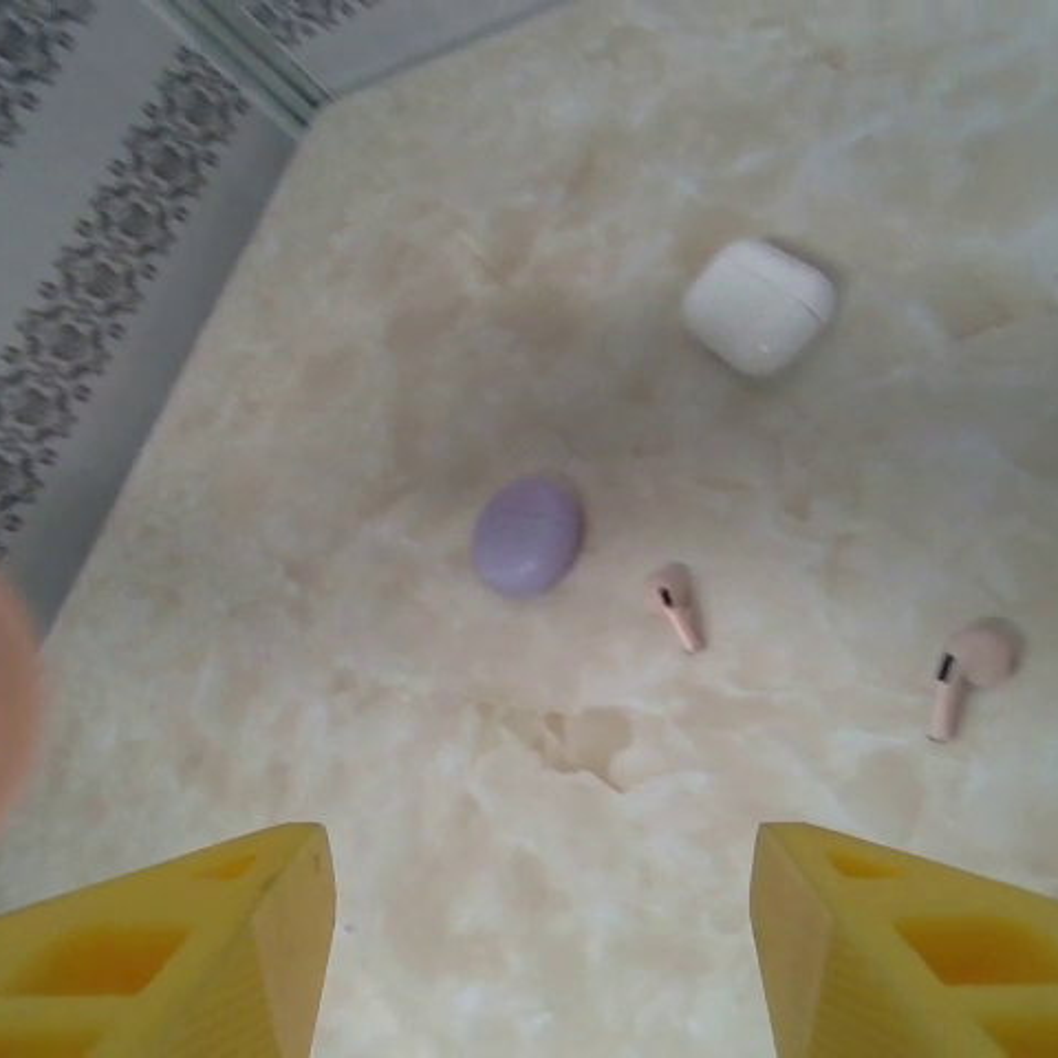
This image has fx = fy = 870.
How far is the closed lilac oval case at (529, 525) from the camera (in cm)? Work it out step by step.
Physical span ≈ 5.0 cm
Edges: (529, 477), (529, 598)
Span in pixels = 598 - 477 = 121 px
Depth = focal length × physical span / span in pixels = 870 × 5.0 / 121 = 36.0 cm
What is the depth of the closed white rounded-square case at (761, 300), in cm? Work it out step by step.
Physical span ≈ 4.6 cm
Edges: (717, 356), (797, 256)
Span in pixels = √((797 - 717)² + (356 - 256)²) = 128 px
Depth = focal length × physical span / span in pixels = 870 × 4.6 / 128 = 31.3 cm
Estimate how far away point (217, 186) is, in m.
0.77
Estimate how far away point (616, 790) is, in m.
0.29
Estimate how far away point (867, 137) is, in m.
0.34
